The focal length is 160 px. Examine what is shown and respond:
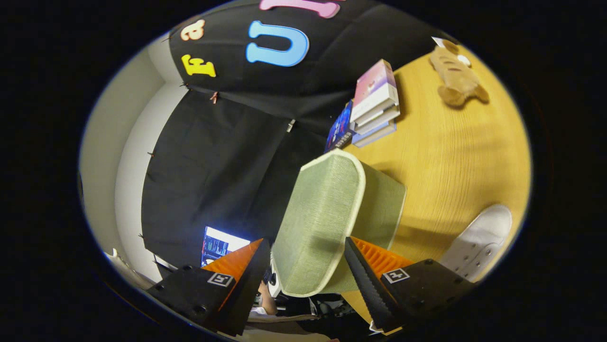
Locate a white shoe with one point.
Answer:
[481, 242]

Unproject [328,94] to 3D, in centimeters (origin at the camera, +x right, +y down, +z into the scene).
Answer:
(11.6, -52.9, 75.1)

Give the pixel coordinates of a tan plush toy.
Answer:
[458, 76]

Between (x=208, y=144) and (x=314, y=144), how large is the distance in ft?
2.622

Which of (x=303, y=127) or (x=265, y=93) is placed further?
(x=303, y=127)

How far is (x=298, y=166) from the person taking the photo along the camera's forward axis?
1072 millimetres

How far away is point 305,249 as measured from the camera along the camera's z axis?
0.176 m

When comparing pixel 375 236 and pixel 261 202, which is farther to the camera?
pixel 261 202

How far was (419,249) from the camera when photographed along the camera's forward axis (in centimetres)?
17.2

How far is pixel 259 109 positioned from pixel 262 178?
608mm

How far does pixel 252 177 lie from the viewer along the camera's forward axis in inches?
39.86

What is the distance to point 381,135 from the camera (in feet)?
1.211

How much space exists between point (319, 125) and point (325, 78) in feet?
1.443

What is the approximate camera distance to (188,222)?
0.881 m

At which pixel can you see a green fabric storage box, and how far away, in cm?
[327,214], 18.7 cm

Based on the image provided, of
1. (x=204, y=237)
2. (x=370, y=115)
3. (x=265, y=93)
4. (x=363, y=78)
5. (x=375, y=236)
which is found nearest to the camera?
(x=375, y=236)

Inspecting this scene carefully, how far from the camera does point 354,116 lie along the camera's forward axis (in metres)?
0.374

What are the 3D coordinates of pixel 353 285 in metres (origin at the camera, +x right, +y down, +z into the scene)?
(0.077, 0.212, 0.195)

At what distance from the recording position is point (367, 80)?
358mm

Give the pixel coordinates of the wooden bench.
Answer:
(455, 152)

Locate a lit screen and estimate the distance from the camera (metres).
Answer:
[218, 244], 0.764 metres

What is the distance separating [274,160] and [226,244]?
28.18 inches
